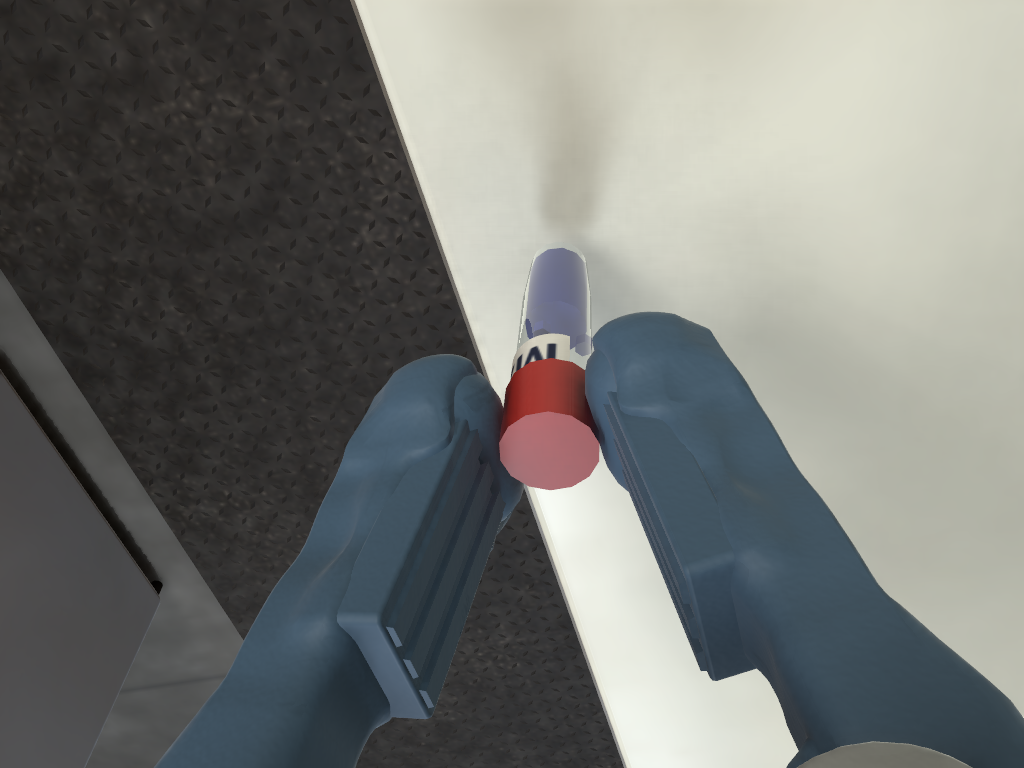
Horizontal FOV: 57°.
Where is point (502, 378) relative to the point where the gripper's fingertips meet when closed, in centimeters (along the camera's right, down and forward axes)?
(-0.7, -0.4, 4.9)

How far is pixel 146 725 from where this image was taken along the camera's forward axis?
6.721 ft

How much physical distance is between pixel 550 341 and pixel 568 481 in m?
0.019

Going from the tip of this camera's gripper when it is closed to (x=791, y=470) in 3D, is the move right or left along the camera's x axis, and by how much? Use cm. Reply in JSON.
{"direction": "right", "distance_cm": 2.2}

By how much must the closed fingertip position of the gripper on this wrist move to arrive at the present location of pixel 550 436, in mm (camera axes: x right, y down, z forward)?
(-1, 3, -11)

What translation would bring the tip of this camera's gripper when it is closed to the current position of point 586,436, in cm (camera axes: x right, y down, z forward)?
(0.3, 0.3, -1.1)

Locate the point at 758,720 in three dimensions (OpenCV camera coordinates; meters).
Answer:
(0.058, 0.080, 0.225)

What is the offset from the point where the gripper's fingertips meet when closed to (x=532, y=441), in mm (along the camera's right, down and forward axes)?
(-3, 4, -10)

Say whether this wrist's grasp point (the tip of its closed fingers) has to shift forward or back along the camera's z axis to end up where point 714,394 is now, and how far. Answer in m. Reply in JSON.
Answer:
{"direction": "back", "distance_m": 0.021}

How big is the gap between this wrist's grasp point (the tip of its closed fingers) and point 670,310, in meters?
0.047

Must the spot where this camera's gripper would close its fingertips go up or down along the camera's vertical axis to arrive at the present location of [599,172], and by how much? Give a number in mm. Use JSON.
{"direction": "up", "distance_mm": 36}

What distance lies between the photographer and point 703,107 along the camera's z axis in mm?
142

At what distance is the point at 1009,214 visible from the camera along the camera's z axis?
149 millimetres

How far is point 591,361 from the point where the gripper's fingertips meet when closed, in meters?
0.013

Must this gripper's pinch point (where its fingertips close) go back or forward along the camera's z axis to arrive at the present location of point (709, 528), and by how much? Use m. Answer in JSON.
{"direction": "back", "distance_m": 0.036}

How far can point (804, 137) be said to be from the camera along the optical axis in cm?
14.3

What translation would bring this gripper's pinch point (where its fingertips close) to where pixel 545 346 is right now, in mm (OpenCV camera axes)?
(-1, -8, -1)

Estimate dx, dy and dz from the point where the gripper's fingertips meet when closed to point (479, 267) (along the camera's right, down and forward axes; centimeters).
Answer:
(-1.1, -2.2, 3.6)
